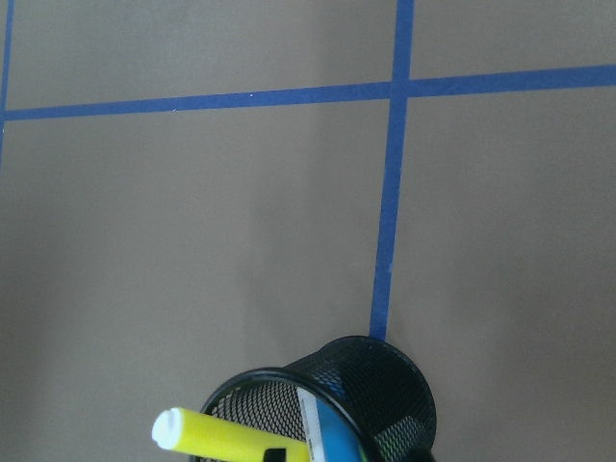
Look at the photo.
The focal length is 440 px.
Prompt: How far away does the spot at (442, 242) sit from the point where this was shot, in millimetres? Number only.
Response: 241

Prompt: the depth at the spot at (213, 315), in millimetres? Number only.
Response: 310

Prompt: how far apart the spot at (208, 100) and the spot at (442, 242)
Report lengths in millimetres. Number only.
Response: 192

